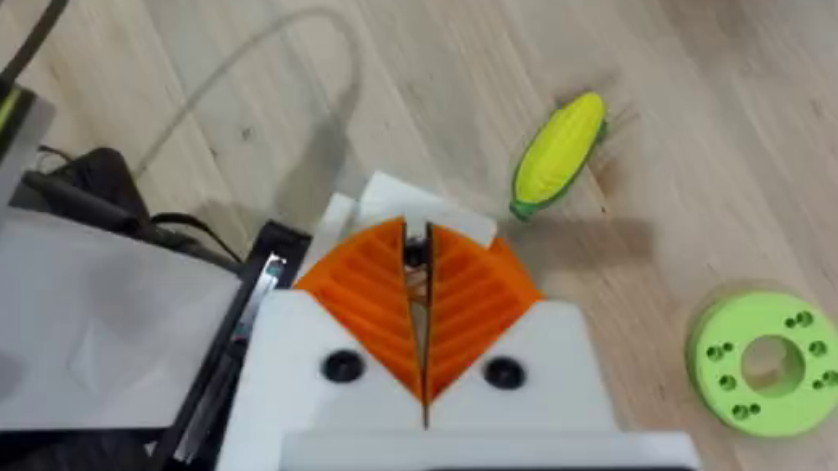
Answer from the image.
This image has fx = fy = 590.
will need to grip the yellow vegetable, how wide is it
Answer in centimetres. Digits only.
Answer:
3.7
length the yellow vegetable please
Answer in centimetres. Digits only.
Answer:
9.5
